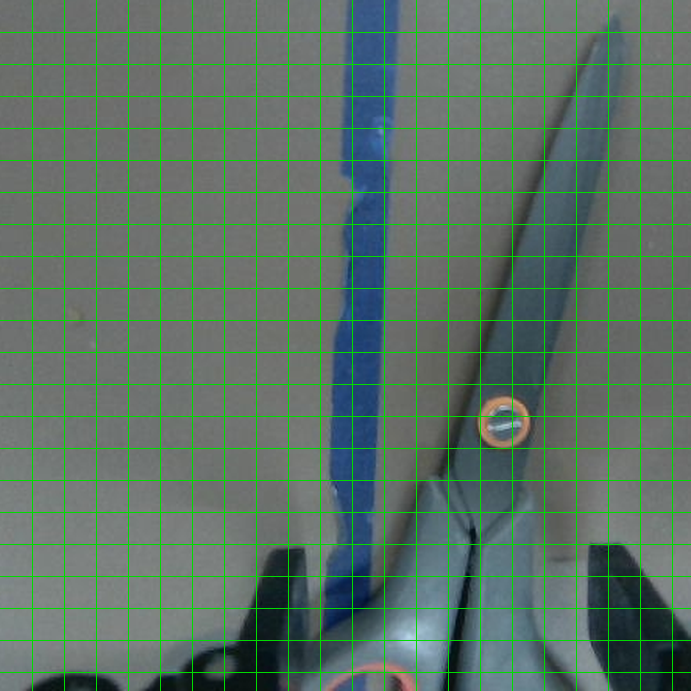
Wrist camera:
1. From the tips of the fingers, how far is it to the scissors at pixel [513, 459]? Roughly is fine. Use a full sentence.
The gap between the jaw tips and the scissors at pixel [513, 459] is about 3cm.
